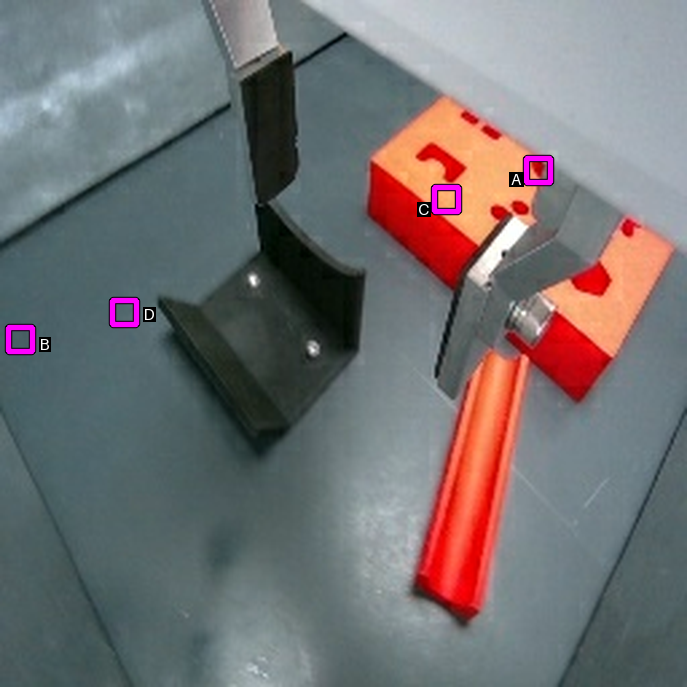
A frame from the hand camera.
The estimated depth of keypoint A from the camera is 15.6 in.
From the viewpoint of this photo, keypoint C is 14.0 in away.
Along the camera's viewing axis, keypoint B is 13.6 in out.
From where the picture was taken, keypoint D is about 14.1 in away.
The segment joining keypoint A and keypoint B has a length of 18.6 in.
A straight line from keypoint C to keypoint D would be 11.2 in long.
